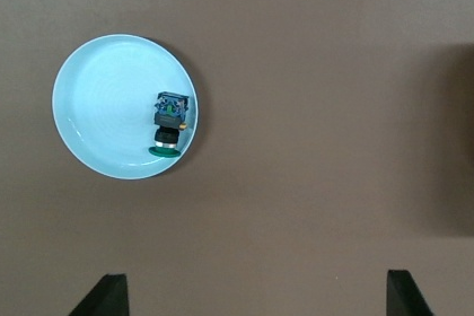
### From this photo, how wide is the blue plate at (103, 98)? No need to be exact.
187 mm, roughly.

